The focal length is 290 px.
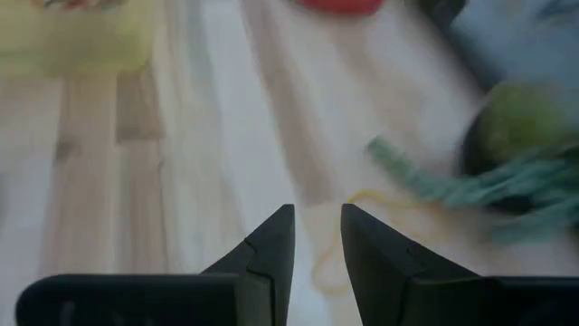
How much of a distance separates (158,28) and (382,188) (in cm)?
27.6

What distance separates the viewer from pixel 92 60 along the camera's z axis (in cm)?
26.3

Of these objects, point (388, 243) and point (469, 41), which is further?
point (469, 41)

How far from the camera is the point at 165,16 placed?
1.039 ft

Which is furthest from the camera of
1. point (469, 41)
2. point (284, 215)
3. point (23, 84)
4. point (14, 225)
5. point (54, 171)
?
point (469, 41)

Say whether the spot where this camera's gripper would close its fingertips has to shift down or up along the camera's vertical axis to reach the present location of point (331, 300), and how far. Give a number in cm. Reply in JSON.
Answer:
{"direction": "down", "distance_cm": 7.2}

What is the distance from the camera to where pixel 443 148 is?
274 millimetres

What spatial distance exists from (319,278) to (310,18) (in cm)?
28.8

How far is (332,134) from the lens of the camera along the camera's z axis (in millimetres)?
266

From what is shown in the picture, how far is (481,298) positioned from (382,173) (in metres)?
0.219

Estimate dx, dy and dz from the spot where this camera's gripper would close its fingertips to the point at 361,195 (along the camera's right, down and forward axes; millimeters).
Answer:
(46, 6, 130)

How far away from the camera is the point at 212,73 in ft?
0.932

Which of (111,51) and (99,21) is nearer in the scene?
(99,21)

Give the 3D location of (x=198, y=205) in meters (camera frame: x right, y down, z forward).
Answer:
(-0.069, 0.030, 0.218)

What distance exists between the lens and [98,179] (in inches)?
8.59

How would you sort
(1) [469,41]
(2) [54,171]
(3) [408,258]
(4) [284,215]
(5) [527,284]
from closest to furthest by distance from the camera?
1. (5) [527,284]
2. (3) [408,258]
3. (4) [284,215]
4. (2) [54,171]
5. (1) [469,41]

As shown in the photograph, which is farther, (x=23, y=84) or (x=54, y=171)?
(x=23, y=84)

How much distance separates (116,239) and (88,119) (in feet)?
0.360

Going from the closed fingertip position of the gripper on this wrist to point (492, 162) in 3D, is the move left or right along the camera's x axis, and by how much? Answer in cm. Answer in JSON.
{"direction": "right", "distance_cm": 13.2}

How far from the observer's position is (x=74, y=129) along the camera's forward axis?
0.236m

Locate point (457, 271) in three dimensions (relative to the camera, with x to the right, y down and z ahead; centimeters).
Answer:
(3.4, 2.2, 6.1)

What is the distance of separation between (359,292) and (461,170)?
20.7cm

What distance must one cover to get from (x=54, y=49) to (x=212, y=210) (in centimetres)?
19.3

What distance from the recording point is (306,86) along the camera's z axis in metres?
0.291

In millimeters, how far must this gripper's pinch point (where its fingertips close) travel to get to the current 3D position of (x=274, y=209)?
118

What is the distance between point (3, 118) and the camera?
23.3 cm

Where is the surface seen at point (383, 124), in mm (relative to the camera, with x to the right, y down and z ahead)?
(87, -38, 279)
